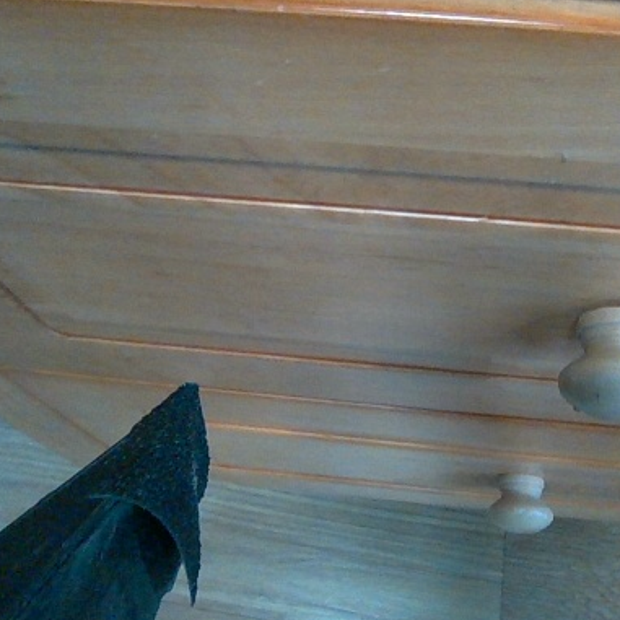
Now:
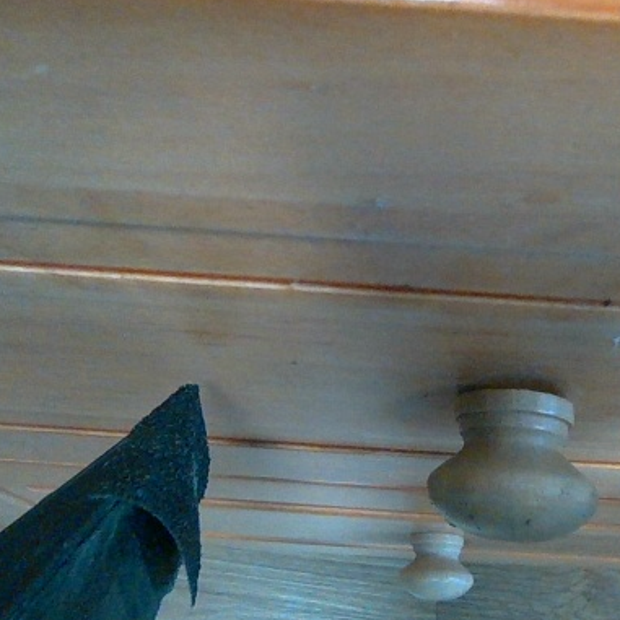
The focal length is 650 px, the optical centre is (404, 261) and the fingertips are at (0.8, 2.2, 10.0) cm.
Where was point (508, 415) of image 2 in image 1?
out of view
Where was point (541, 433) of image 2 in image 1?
out of view
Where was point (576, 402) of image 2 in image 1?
out of view
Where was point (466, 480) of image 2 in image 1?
[586, 371]
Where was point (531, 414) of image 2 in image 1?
out of view
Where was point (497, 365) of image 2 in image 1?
[615, 287]
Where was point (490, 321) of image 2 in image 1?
[616, 248]
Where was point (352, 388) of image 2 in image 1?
[496, 309]
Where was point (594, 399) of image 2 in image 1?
out of view
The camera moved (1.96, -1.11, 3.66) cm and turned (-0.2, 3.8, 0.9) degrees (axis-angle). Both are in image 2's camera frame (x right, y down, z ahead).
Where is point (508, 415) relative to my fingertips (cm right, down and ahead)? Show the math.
Match in image 1: out of view, so can't triangulate
Depth by eye ≈ 9.5 cm
Right of the camera = (x − centre x) × depth / focal length = (508 − 404) × 9.5 / 650 = 1.5 cm
Down from the camera = (y − centre y) × depth / focal length = (415 − 261) × 9.5 / 650 = 2.3 cm
Offset = (right, down, depth) − fingertips = (1.5, 2.3, 9.5) − (0.8, 2.2, 10.0) = (0.7, 0.1, -0.5) cm
If I closed now, would that point be between the fingertips? yes
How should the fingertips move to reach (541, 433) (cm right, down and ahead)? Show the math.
Match in image 1: out of view, so can't triangulate
Depth by eye ≈ 9.5 cm
Right of the camera = (x − centre x) × depth / focal length = (541 − 404) × 9.5 / 650 = 2.0 cm
Down from the camera = (y − centre y) × depth / focal length = (433 − 261) × 9.5 / 650 = 2.5 cm
Offset = (right, down, depth) − fingertips = (2.0, 2.5, 9.5) − (0.8, 2.2, 10.0) = (1.2, 0.3, -0.5) cm
If I closed now, would that point be between the fingertips? yes
